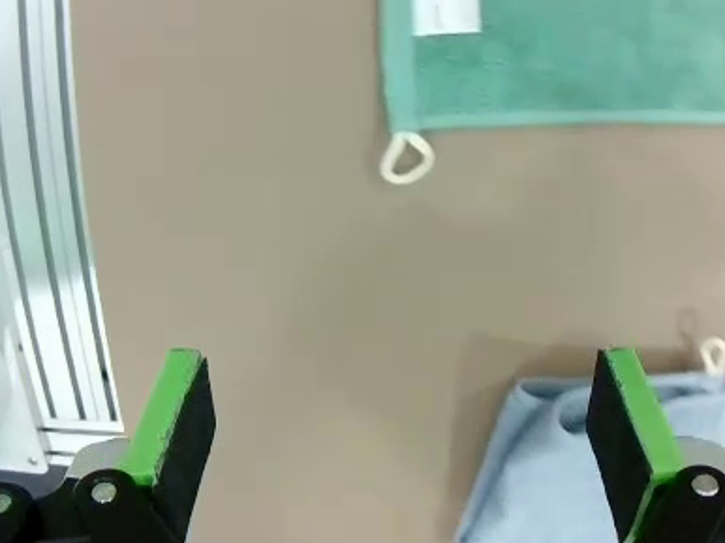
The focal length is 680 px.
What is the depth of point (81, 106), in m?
0.334
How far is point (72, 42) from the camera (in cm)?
32.2
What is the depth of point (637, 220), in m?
0.393
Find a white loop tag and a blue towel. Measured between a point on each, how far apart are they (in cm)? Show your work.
White loop tag: pixel (402, 139), depth: about 35.8 cm
Blue towel: pixel (536, 510), depth: about 42.5 cm
Gap across the image: about 26.4 cm
Depth gap = 42.5 - 35.8 = 6.7 cm
Distance = sqrt(gap across the image^2 + depth gap^2) = sqrt(26.4^2 + 6.7^2) = 27.2 cm
